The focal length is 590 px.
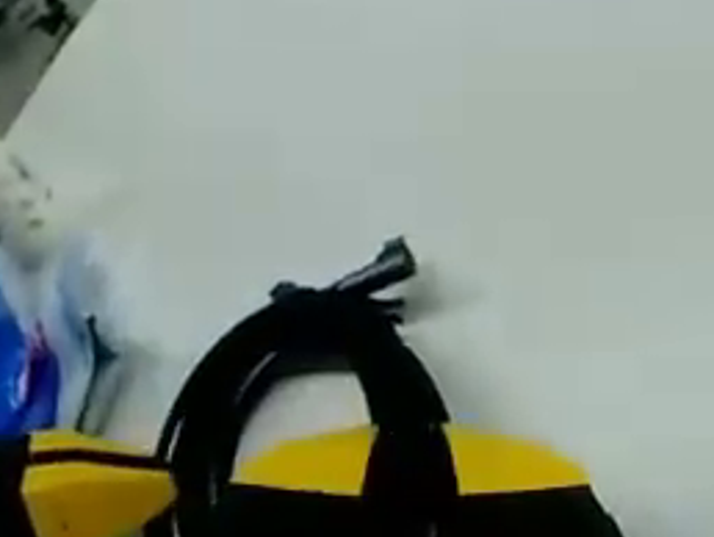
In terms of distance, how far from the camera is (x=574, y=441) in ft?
0.436

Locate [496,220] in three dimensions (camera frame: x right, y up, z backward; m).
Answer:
(0.043, 0.014, -0.178)

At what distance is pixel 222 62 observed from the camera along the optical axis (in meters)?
0.349

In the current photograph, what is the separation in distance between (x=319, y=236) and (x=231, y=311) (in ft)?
0.151

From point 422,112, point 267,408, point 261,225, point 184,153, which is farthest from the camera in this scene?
point 184,153

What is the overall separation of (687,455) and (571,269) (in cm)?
6.2

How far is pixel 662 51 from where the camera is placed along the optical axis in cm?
16.9

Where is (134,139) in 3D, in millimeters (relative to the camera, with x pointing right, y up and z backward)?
(-150, 81, -367)

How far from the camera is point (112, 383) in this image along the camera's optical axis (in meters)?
0.241

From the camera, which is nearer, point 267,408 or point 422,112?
point 267,408

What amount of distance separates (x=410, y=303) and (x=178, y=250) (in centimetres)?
13.4

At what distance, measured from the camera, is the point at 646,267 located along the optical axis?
0.467 ft

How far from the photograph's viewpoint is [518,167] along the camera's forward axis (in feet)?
0.599

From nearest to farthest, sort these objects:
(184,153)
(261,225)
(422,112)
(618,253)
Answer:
(618,253), (422,112), (261,225), (184,153)

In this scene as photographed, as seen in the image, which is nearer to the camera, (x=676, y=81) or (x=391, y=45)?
(x=676, y=81)

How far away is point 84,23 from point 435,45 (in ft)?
2.186

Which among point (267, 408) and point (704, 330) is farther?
point (267, 408)

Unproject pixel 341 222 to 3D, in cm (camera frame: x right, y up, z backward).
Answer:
(-0.6, 1.7, -21.5)

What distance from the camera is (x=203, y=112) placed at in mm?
328

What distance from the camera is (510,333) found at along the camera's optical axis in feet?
0.515

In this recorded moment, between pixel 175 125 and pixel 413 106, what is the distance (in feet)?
0.584

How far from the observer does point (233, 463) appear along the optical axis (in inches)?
7.37

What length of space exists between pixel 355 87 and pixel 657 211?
0.153 meters
